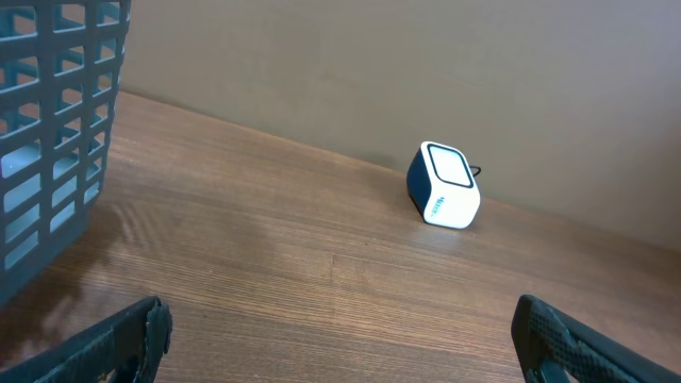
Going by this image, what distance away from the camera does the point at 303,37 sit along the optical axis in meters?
0.554

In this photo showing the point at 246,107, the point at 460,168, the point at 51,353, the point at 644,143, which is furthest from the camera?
the point at 644,143

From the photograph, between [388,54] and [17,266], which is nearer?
[17,266]

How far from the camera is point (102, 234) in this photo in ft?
1.012

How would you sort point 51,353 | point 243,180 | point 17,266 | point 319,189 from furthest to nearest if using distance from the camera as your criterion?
point 319,189, point 243,180, point 17,266, point 51,353

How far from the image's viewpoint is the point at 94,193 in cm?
29.2

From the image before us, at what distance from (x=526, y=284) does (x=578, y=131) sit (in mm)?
361

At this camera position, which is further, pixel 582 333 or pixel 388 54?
pixel 388 54

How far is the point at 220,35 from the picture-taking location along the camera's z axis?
546 mm

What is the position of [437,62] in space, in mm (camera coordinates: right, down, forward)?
(164, -220, 581)

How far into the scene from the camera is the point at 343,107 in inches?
24.25

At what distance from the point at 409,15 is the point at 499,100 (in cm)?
22.4

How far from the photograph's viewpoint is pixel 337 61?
1.885ft

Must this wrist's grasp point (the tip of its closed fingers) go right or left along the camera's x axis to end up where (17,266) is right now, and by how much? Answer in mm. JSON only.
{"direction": "left", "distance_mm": 208}

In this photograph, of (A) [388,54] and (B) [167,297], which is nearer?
(B) [167,297]

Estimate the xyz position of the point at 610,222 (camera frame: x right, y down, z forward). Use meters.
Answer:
(0.603, 0.069, 0.764)

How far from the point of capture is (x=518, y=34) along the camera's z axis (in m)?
0.562

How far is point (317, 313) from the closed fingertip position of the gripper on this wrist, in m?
0.234

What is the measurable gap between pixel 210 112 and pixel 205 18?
15.2 cm

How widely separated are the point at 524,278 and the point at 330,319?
1.038ft

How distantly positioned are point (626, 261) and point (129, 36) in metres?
0.973

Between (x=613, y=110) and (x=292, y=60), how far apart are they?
0.591m

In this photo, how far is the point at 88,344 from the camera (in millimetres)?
68

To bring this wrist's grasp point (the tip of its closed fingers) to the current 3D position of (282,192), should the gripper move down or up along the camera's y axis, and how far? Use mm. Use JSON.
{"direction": "up", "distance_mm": 34}

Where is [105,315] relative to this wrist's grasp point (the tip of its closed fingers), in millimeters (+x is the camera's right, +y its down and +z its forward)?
(-171, 56, 154)

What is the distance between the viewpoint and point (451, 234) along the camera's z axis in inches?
20.40

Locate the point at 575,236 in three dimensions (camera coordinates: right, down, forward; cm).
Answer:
(46.3, 8.8, 67.6)
